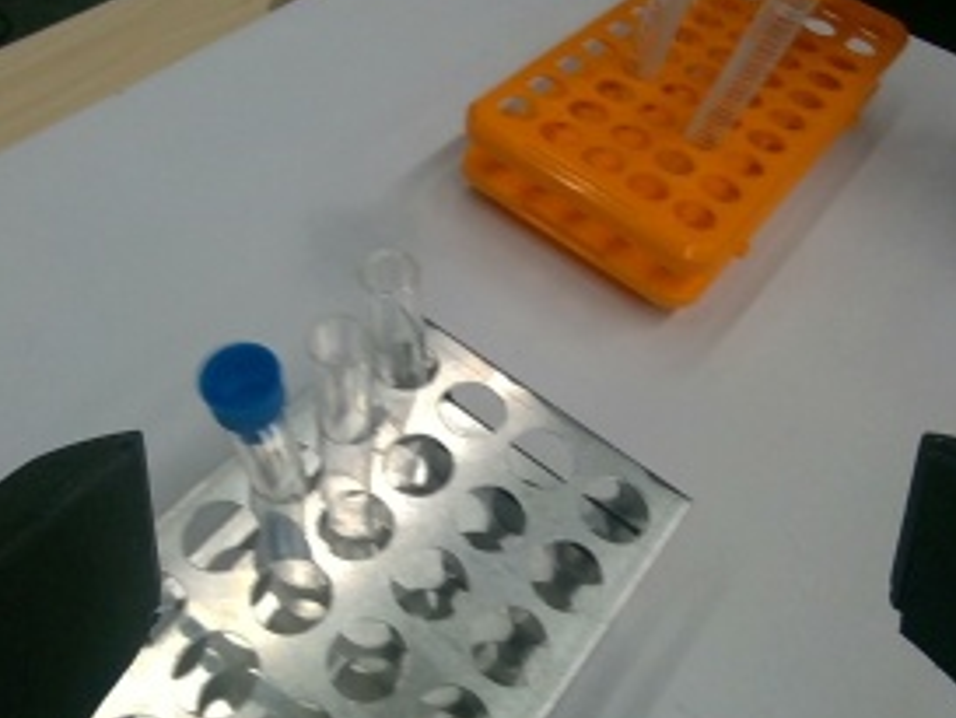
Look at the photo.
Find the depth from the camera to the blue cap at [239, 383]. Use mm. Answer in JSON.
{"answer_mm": 148}
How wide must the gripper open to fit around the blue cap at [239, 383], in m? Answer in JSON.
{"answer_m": 0.015}
